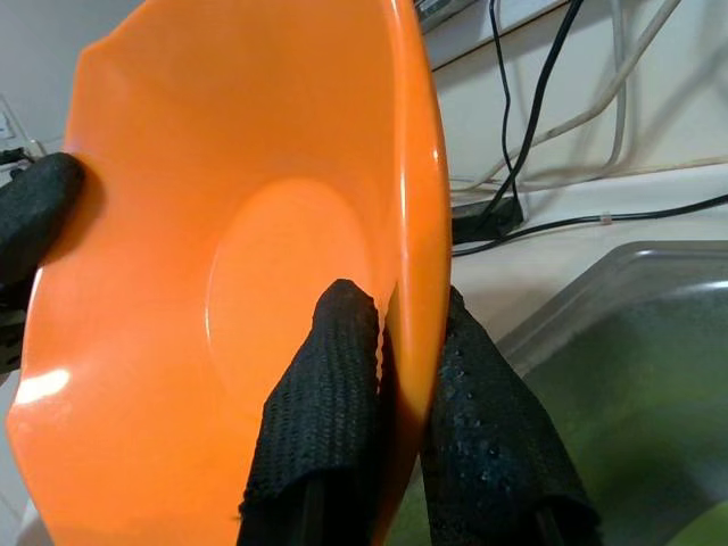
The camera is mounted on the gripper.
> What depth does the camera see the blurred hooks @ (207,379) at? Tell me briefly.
I can't find the blurred hooks in this picture.
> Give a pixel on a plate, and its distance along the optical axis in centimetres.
(228,250), 19.3 cm
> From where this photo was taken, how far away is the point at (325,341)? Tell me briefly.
6.9 cm or so.
